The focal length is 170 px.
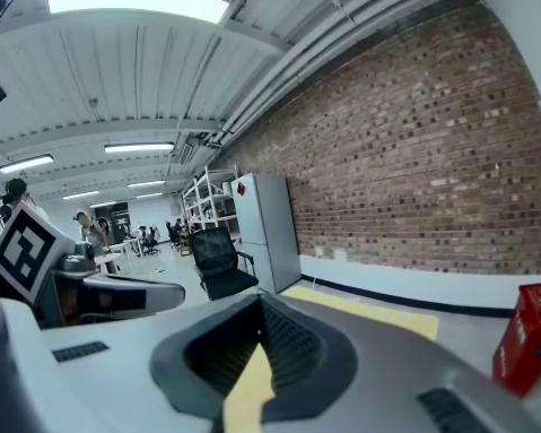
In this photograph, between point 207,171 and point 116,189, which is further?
point 116,189

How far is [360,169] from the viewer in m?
1.436

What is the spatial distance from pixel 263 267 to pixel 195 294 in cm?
115.3

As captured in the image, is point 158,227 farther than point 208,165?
Yes

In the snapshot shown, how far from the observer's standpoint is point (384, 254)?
1.408 m

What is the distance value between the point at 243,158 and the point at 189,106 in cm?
123.0

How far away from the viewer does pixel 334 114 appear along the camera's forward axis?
1487mm

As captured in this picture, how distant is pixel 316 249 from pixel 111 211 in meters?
5.781

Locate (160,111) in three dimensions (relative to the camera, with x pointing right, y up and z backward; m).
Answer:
(-1.617, 1.551, -1.995)

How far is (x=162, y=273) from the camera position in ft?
10.581

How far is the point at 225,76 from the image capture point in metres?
1.711

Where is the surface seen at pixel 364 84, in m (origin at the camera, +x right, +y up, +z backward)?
(0.851, 1.171, -1.180)

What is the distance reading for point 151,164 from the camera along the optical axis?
3.458 m

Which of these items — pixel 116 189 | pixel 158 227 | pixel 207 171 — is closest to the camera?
pixel 207 171

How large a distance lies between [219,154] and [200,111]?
130.2 cm

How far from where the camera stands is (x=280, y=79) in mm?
1540

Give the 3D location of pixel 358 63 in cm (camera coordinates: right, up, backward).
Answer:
(82.5, 138.9, -114.1)

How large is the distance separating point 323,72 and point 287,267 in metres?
2.256

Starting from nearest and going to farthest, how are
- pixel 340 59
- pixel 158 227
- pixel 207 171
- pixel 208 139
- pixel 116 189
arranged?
1. pixel 340 59
2. pixel 207 171
3. pixel 208 139
4. pixel 116 189
5. pixel 158 227

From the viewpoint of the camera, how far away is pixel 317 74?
4.837 ft

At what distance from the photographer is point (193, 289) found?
2.386m

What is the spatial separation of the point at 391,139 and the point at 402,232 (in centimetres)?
77.8

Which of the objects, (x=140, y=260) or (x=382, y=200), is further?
(x=140, y=260)
